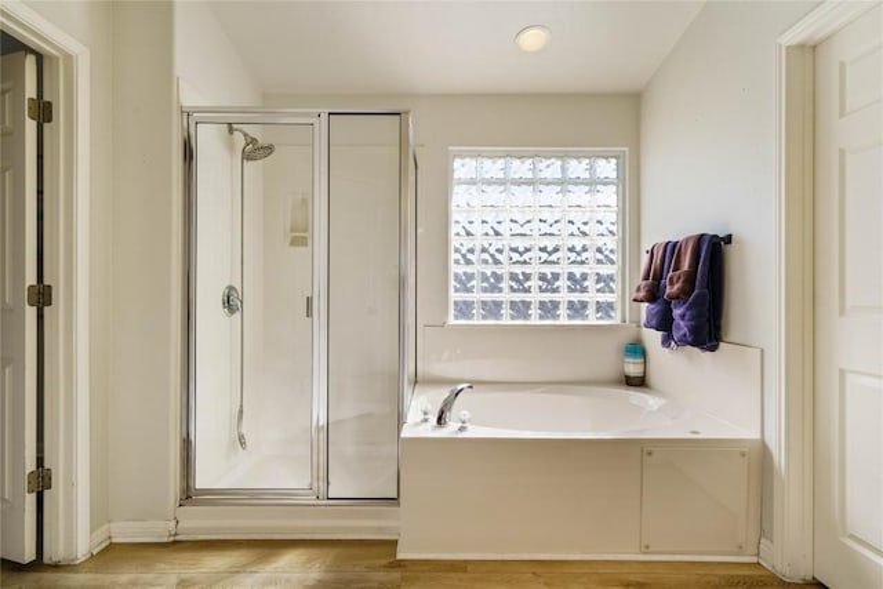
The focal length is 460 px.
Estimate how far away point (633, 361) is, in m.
2.58
